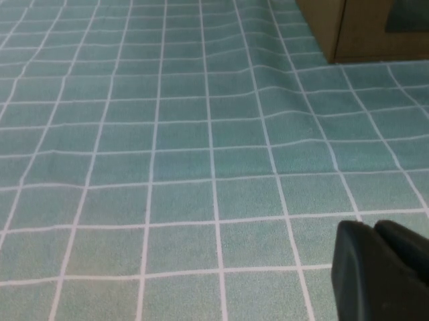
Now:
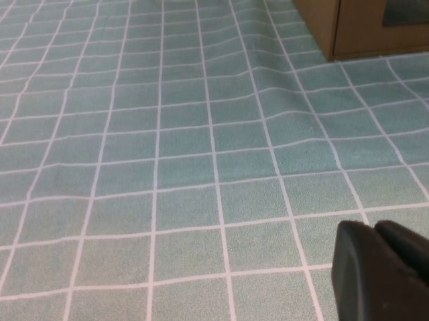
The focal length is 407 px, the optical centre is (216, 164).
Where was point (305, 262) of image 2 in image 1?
[298, 262]
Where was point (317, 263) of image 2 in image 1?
[310, 263]
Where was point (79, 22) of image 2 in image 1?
[80, 10]
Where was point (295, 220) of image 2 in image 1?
[291, 219]
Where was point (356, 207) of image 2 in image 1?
[352, 210]
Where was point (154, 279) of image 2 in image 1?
[146, 272]
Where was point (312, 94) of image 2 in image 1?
[311, 95]
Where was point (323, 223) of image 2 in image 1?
[318, 224]
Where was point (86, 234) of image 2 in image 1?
[79, 223]
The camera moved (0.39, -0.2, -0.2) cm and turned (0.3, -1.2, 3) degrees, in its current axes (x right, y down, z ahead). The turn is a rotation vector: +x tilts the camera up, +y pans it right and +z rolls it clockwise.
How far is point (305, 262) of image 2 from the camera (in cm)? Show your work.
In image 1: (298, 262)
Lens distortion: small
Without the rotation = (298, 262) rotated by (-0.3, 1.2, -3) degrees = (312, 260)
Disparity in x = 312 − 305 = 7 px, too small to triangulate
Depth ≈ 23.7 cm
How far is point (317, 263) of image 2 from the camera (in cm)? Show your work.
In image 1: (310, 263)
Lens distortion: small
Without the rotation = (310, 263) rotated by (-0.3, 1.2, -3) degrees = (324, 260)
Disparity in x = 324 − 317 = 7 px, too small to triangulate
Depth ≈ 23.7 cm
